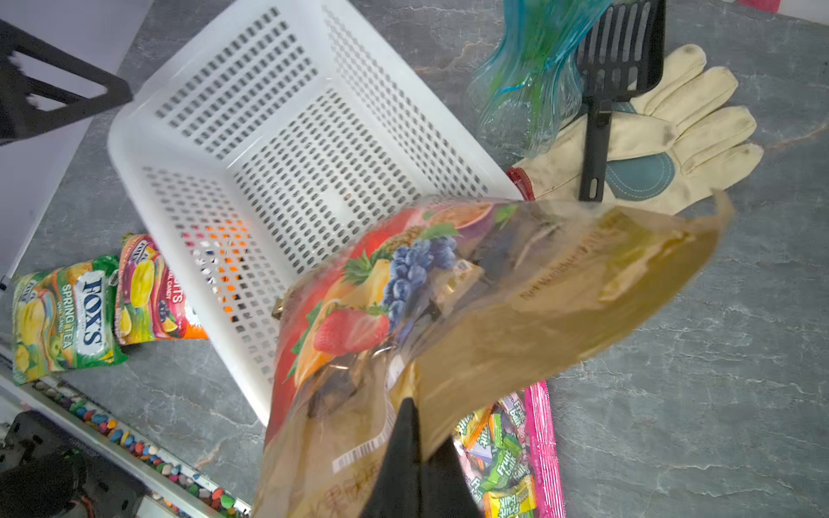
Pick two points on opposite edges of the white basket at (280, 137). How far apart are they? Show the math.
True size ~ 25.1 cm
Opposite edges: (177, 276), (411, 70)
Apparent size = sqrt((411 - 177)**2 + (276 - 70)**2) = 312 px
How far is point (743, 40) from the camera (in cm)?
32.4
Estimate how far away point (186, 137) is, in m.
0.312
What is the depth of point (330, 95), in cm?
36.8
